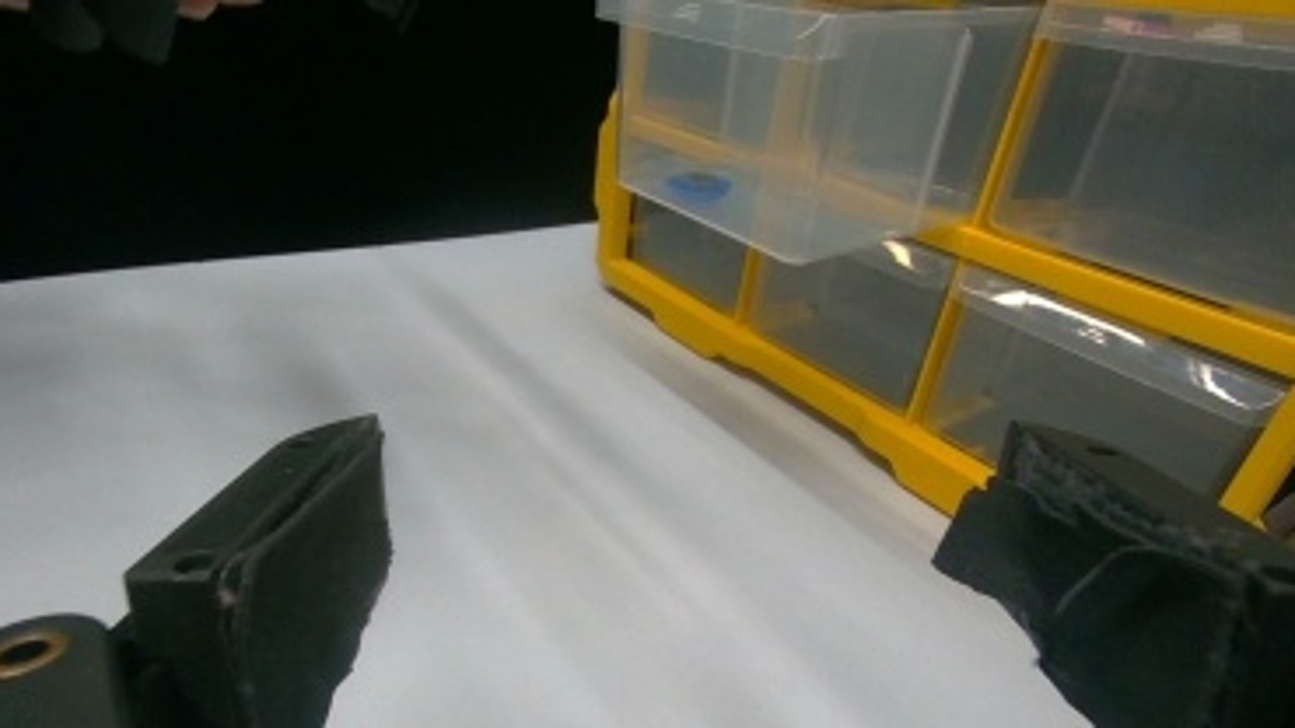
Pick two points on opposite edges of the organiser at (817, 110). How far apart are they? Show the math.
Physical span ≈ 15.2 cm
Edges: (621, 131), (995, 131)
Span in the image = 995 - 621 = 374 px
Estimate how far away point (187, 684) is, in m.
0.065
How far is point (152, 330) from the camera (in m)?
0.433
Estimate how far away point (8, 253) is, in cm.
83.8
